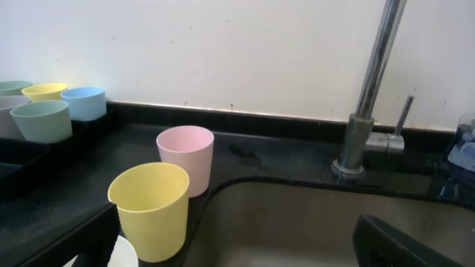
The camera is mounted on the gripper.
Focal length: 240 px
end effector lateral offset to the tap at (361, 141) = 19 centimeters to the right
the pink cup at (185, 142) ahead of fingertips along the tool axis = 24 centimeters
the yellow cup at (147, 193) L-R distance from jaws = 10 centimeters to the left
